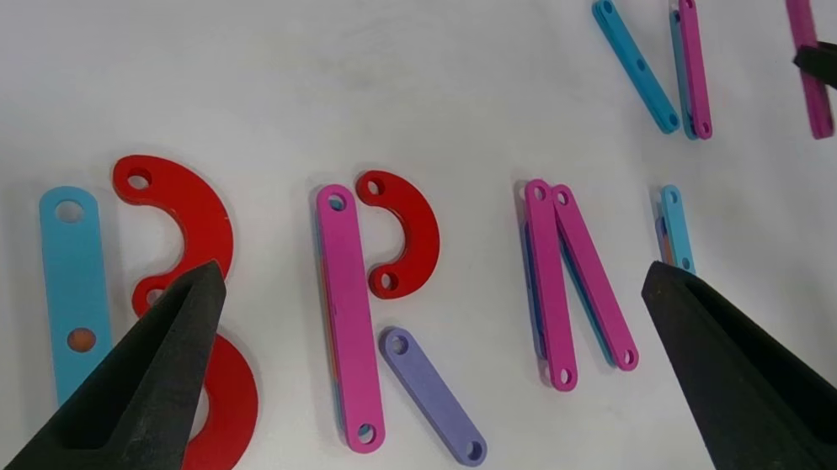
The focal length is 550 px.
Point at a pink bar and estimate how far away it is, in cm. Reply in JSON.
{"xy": [341, 238], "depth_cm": 26.7}
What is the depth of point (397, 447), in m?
0.277
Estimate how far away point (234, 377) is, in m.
0.236
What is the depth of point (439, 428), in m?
0.283
